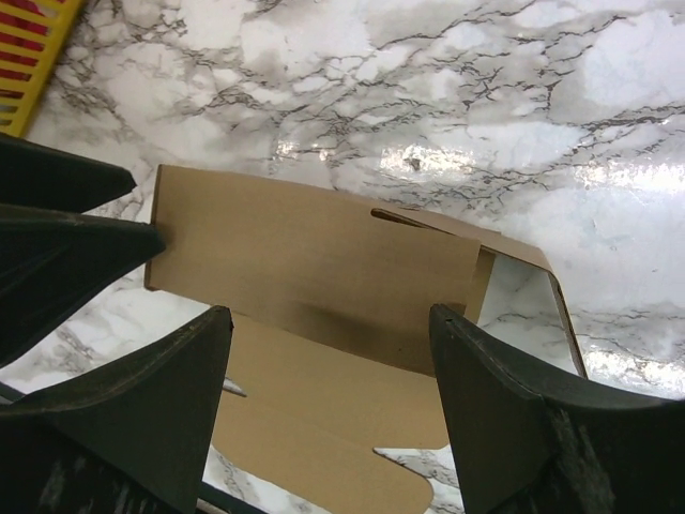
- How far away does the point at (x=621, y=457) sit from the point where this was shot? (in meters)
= 0.051
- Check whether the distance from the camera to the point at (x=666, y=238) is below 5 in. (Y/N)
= N
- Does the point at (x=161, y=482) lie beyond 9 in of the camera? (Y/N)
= N
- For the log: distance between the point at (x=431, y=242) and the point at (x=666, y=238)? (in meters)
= 0.138
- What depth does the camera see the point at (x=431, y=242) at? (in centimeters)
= 14.6
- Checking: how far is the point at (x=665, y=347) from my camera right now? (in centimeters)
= 20.8
